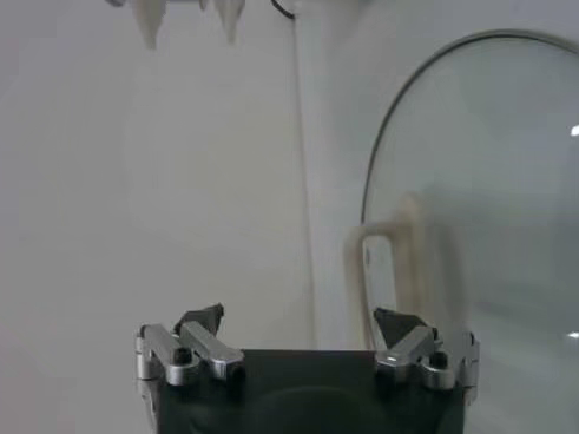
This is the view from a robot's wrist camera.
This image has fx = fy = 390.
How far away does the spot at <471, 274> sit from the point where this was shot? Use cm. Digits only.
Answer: 25.1
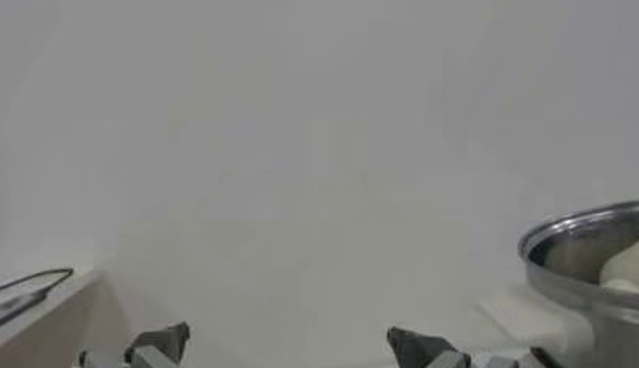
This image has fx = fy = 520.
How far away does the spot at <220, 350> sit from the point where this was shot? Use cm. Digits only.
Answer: 69.2
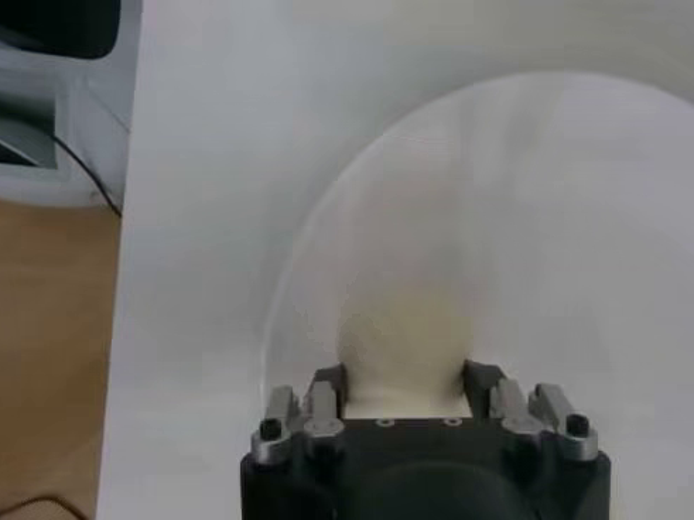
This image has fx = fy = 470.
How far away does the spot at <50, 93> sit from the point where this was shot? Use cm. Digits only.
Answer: 77.3
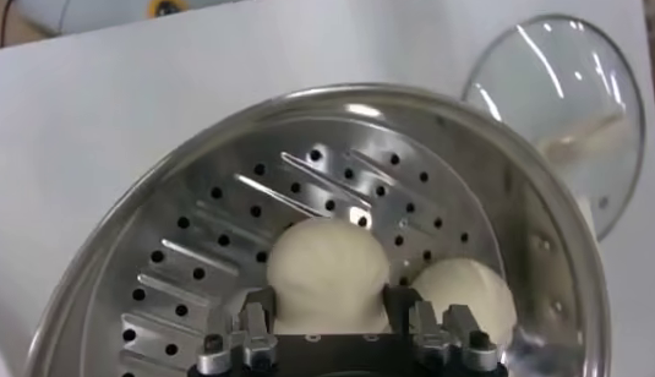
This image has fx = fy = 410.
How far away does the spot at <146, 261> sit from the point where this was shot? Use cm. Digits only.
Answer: 21.4
